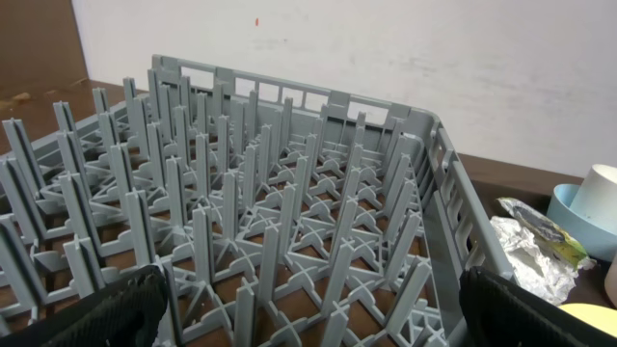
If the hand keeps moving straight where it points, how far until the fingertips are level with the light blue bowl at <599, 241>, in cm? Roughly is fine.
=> That'd be 23 centimetres.
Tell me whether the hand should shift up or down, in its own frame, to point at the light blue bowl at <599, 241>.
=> It's down.
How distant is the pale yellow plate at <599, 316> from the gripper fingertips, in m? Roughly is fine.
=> approx 0.35 metres
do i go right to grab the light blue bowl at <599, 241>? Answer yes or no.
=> yes
